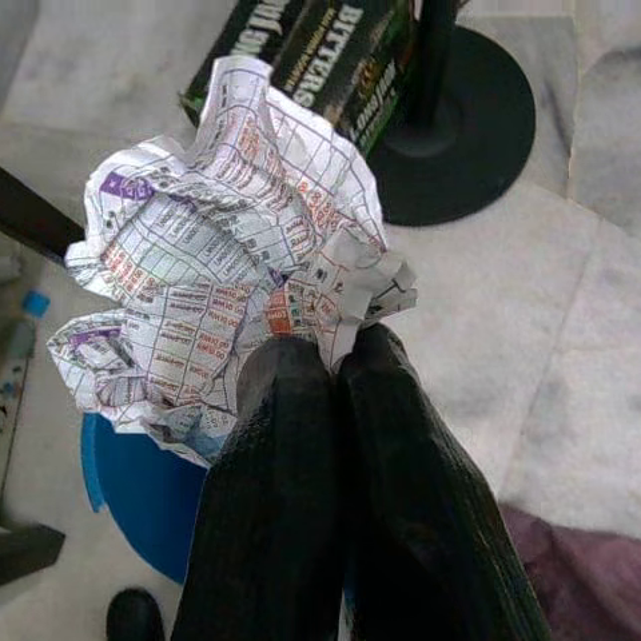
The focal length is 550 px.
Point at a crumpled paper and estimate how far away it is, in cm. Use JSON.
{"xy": [229, 255], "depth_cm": 11.6}
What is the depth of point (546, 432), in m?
0.607
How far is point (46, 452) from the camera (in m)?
0.714
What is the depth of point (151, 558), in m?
0.422
